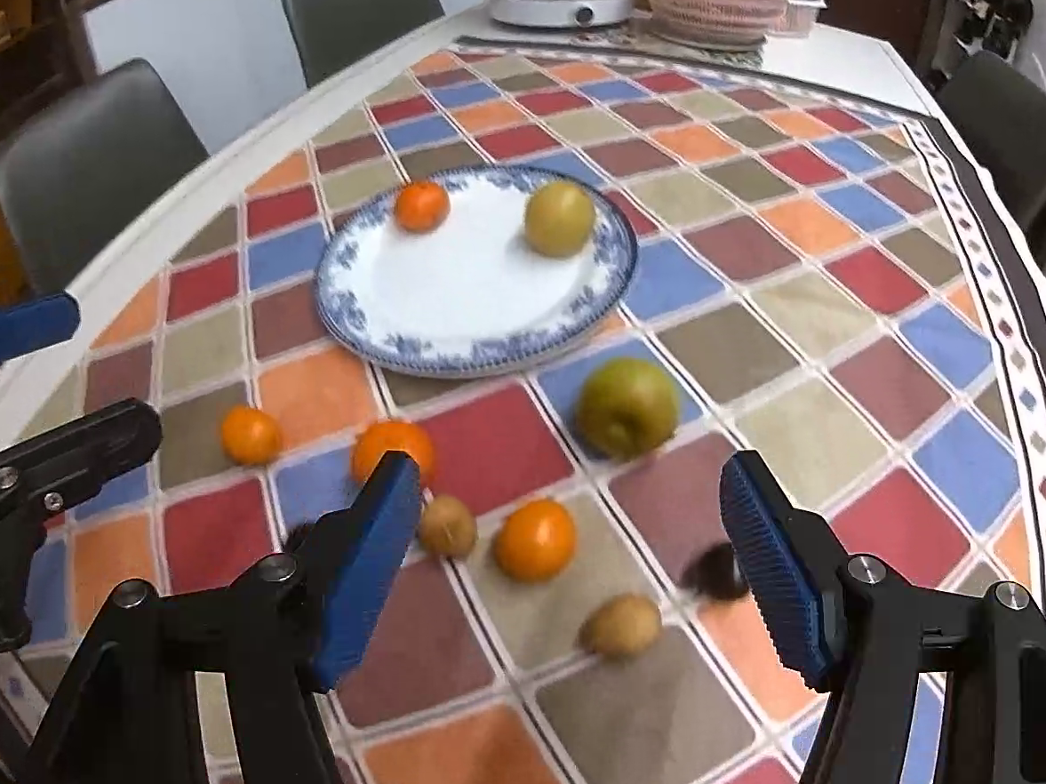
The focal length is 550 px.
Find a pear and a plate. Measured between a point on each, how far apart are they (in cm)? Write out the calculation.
Pear: at (629, 403), depth ~ 23.8 cm
Plate: at (461, 298), depth ~ 34.2 cm
Offset in the image plane ~ 10.6 cm
Depth offset = 34.2 - 23.8 = 10.4 cm
Straight-line distance = sqrt(offset in the image plane**2 + depth offset**2) = sqrt(10.6**2 + 10.4**2) = 14.8 cm
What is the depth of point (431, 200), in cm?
38.1
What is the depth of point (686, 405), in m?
0.286
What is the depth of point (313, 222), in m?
0.413
